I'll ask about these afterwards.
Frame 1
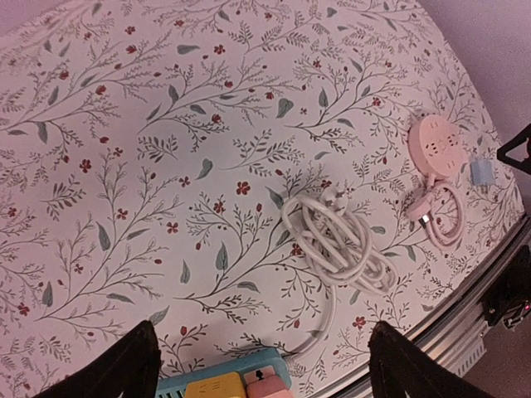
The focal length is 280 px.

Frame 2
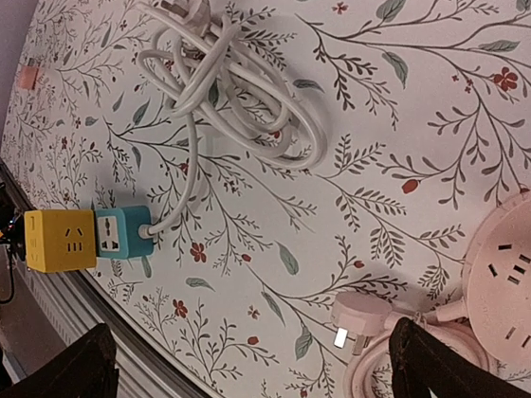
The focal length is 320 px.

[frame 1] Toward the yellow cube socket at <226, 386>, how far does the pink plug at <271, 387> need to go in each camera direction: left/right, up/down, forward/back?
Left: 44 mm, up: 11 mm, back: 12 mm

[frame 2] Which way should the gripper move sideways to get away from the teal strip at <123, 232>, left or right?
Right

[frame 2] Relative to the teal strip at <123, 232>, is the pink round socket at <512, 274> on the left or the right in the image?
Right

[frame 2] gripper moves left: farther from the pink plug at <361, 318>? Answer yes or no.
Yes

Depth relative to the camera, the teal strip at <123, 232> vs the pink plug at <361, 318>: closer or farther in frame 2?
Farther

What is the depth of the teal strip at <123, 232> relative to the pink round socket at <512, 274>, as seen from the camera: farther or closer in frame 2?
Farther

